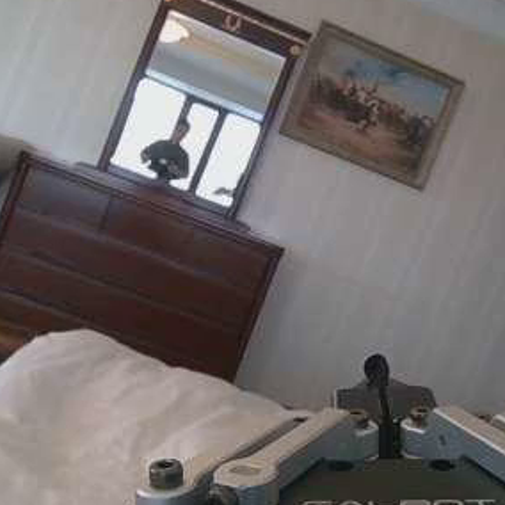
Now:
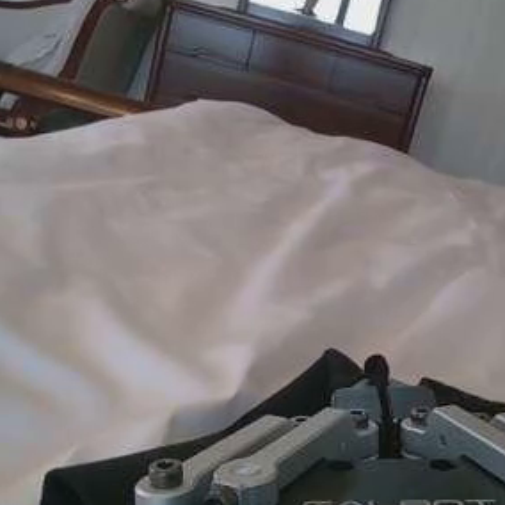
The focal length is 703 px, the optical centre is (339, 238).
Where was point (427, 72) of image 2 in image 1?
[279, 252]
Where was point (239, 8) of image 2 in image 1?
[99, 164]
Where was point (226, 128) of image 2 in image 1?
[57, 390]
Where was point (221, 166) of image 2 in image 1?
[37, 503]
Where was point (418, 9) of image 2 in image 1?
[276, 184]
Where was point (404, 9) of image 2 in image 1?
[265, 181]
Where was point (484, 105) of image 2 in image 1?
[332, 279]
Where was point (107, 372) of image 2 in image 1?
out of view
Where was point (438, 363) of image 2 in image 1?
out of view
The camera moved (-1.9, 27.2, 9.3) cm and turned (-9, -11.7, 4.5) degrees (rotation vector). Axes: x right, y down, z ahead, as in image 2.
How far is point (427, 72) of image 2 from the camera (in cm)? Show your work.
Match in image 1: (279, 252)
Lens distortion: small
Corrected for the turn = (279, 252) rotated by (9, 11.7, -4.5) degrees = (420, 140)
Disparity in y = 140 - 72 = 68 px
Pixels from centre = 140 - 238 = -98 px
Depth = (focal length * move down - pixels from centre * move ahead) / disparity = (703 * 27.2 - (-98) * 9.3) / 68 = (19121.6 - (-911.4)) / 68 = 20033 / 68 = 294.6 cm
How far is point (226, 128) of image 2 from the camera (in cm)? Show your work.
Match in image 1: (57, 390)
Lens distortion: small
Corrected for the turn = (57, 390) rotated by (9, 11.7, -4.5) degrees = (225, 286)
Disparity in y = 286 - 128 = 158 px
Pixels from centre = 286 - 238 = 48 px
Depth = (focal length * move down - pixels from centre * move ahead) / disparity = (703 * 27.2 - 48 * 9.3) / 158 = (19121.6 - 446.4) / 158 = 18675.2 / 158 = 118.2 cm
